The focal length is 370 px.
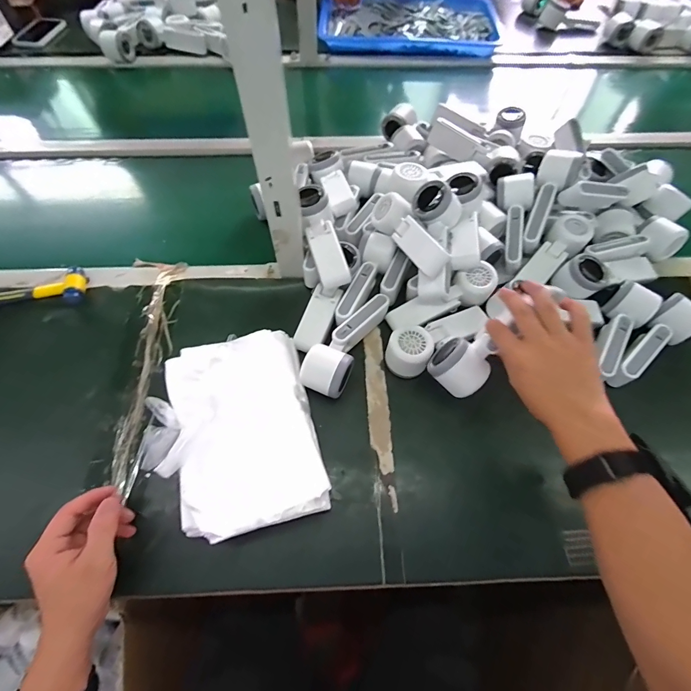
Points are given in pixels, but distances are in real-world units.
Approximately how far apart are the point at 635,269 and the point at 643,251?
49mm

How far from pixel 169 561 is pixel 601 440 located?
0.444 meters

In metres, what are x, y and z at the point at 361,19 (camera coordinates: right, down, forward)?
(0.043, -0.875, 0.982)

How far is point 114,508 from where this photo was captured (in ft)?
1.196

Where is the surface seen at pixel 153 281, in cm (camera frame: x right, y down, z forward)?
(-30.5, -10.2, 58.1)

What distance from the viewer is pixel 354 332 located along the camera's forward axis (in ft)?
1.587

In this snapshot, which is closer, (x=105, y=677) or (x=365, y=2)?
(x=105, y=677)

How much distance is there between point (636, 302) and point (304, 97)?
0.897 meters

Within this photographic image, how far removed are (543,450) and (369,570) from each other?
0.262 m

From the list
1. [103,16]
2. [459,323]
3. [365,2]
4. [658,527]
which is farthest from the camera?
[365,2]

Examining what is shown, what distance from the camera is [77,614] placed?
32.5 cm

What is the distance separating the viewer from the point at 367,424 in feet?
1.548

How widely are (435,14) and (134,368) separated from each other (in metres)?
1.199

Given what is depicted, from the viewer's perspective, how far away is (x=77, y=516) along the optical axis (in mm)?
356

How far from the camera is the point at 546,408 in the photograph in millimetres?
362

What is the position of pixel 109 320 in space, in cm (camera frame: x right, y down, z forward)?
(-35.2, -3.7, 54.6)

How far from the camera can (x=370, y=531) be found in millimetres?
414

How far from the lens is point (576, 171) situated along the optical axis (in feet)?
1.869

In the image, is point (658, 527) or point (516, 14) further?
point (516, 14)

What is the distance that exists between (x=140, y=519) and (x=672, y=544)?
50.2cm

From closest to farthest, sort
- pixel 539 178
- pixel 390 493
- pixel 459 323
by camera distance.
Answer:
pixel 390 493 → pixel 459 323 → pixel 539 178

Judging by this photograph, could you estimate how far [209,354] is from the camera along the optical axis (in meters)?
0.457

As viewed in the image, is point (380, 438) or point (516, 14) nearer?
point (380, 438)
